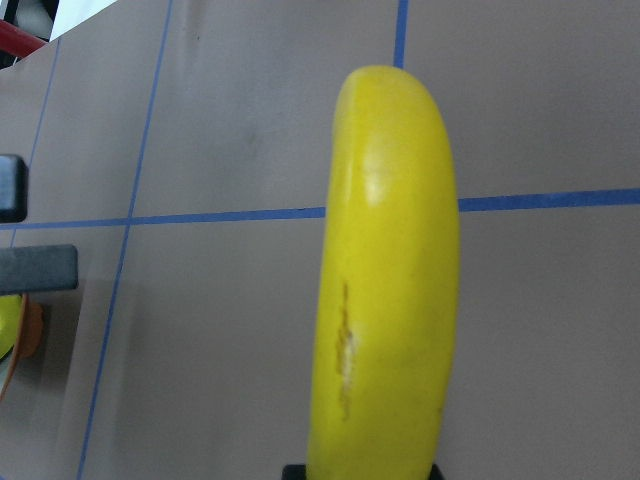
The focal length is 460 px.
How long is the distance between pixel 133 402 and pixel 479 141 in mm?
472

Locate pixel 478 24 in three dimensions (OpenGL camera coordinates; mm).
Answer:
(126, 171, -367)

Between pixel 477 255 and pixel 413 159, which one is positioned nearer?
pixel 413 159

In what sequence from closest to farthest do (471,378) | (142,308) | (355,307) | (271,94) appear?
(355,307), (471,378), (271,94), (142,308)

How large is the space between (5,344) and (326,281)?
71.6 centimetres

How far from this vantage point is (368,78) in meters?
0.120

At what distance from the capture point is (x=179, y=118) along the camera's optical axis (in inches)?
23.75

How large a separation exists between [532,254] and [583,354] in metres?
0.069

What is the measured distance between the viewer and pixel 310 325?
1.337ft

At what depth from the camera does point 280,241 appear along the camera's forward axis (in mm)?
450

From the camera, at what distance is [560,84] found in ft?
1.047

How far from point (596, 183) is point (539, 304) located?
0.280 ft

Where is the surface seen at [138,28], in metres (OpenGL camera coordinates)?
(-0.287, 0.332, -0.727)

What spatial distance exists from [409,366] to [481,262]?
252 mm

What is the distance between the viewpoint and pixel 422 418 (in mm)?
99

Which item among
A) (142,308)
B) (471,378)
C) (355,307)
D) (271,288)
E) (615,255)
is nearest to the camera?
(355,307)

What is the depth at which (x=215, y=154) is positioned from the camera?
542 mm

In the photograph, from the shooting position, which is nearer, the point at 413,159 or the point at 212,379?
the point at 413,159

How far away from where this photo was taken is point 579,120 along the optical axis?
30.7 cm

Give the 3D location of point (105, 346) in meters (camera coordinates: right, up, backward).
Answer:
(-0.280, -0.141, -0.601)

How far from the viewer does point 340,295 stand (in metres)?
0.098

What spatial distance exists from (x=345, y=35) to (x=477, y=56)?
146 mm

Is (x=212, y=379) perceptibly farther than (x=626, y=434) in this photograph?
Yes
